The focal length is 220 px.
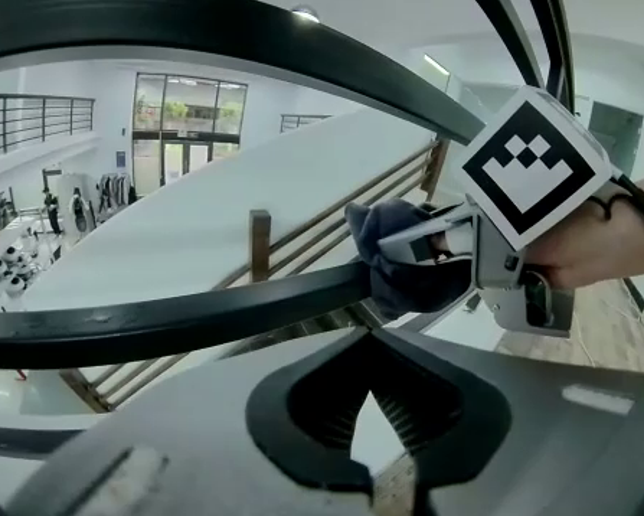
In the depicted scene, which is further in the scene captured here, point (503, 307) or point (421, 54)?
point (421, 54)

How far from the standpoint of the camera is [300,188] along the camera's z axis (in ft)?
5.54

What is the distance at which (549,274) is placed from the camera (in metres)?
0.10

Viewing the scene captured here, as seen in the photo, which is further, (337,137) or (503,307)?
(337,137)

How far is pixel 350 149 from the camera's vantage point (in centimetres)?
168.7

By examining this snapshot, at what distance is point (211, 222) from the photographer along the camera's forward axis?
153.1 centimetres

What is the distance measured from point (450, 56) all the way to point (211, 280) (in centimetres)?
434.6

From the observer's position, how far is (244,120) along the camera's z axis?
6159mm

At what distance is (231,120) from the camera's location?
606.5cm

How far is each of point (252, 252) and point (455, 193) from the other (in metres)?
3.89

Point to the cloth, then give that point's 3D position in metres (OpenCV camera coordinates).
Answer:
(404, 286), at (0.078, 0.029, 0.202)

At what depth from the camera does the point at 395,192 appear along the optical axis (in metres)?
2.15

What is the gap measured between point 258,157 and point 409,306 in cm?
153.9

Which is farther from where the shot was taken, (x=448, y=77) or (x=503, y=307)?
(x=448, y=77)

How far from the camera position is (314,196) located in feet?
5.83

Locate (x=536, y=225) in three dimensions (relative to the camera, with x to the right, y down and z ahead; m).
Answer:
(0.114, -0.013, 0.082)

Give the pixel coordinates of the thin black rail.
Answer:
(117, 325)

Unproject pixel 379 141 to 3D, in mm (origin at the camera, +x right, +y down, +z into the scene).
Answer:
(503, -1060, 1762)

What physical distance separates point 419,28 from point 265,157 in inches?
108.84
